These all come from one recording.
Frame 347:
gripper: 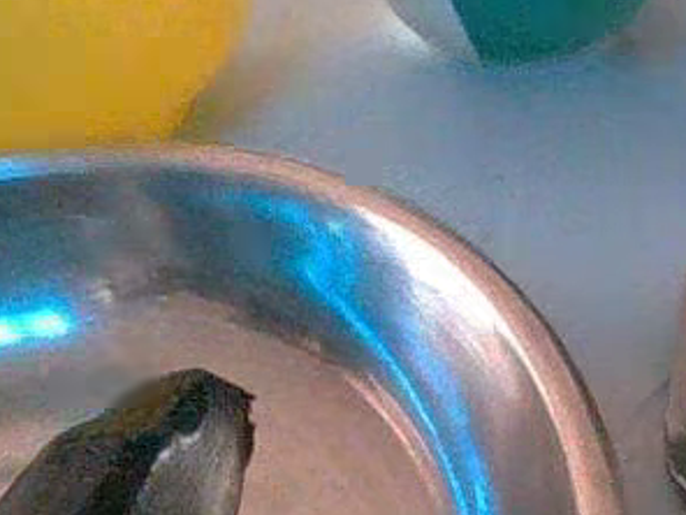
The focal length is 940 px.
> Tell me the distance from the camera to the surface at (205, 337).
16.1 centimeters
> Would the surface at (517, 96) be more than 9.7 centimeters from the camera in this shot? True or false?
true
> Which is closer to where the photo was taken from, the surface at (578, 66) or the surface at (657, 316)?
the surface at (657, 316)
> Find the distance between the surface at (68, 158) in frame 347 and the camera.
16.4 centimeters
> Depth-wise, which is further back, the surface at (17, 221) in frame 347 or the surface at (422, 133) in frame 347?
the surface at (422, 133) in frame 347
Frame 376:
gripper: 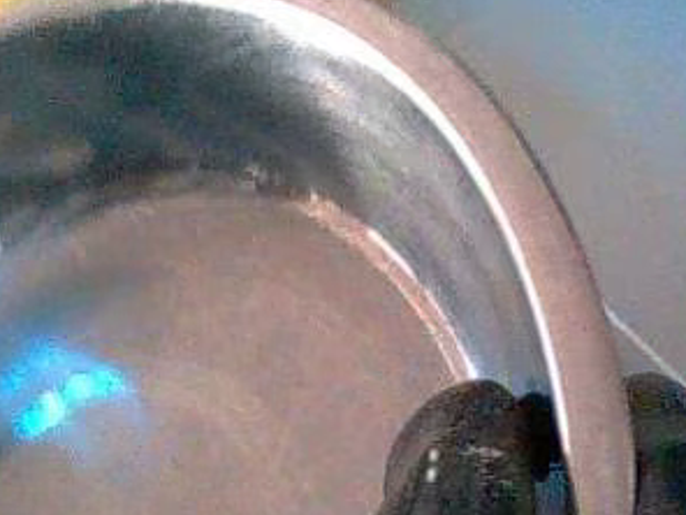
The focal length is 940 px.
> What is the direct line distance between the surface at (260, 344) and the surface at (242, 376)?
0.5 centimeters
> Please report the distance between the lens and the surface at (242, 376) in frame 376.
13.9 centimeters
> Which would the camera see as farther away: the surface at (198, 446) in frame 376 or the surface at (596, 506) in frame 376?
the surface at (198, 446) in frame 376
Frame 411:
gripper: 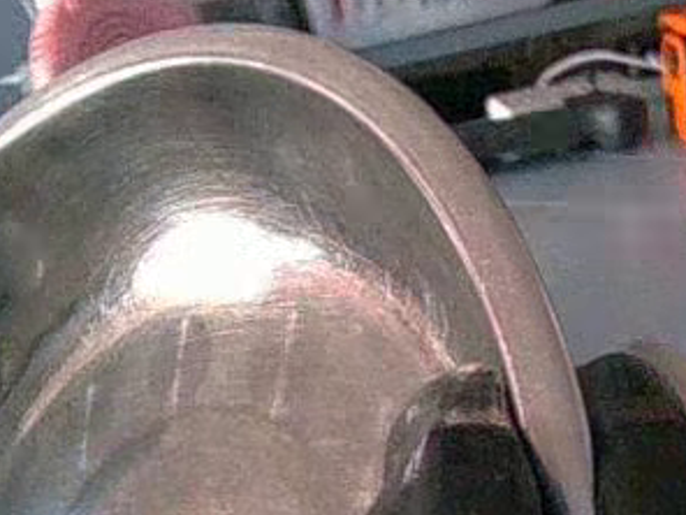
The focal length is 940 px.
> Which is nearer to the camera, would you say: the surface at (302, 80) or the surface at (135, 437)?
the surface at (302, 80)
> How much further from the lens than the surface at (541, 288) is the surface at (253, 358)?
6.4 centimeters
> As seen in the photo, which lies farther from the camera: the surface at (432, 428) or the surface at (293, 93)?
the surface at (293, 93)
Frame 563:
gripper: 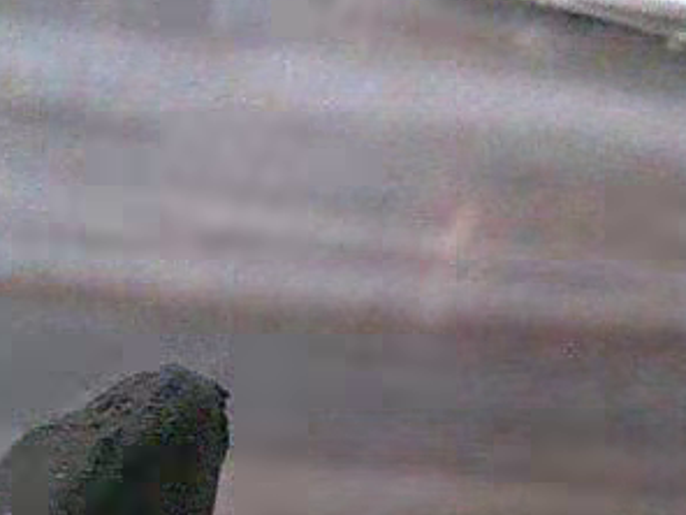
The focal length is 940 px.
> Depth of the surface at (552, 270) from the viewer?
18.3 centimeters
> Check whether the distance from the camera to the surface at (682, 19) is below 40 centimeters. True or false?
true
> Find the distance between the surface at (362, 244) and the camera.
18.8 centimeters
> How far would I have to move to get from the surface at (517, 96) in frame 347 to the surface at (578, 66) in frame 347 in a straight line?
2.1 centimeters
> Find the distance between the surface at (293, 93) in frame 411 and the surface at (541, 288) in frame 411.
4.8 centimeters
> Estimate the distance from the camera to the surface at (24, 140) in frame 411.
15.6 centimeters
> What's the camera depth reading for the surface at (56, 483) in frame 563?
7.1 centimeters
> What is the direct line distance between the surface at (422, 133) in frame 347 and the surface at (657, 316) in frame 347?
7.5 centimeters
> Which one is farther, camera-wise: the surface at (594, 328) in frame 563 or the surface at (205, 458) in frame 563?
the surface at (594, 328) in frame 563
